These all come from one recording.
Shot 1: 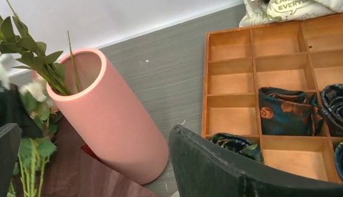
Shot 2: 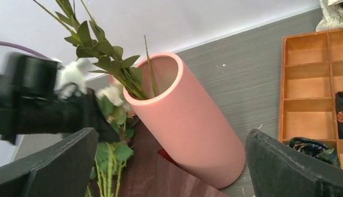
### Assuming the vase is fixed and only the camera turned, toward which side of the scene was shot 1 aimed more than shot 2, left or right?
right

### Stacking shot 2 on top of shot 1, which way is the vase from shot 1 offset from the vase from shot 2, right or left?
left

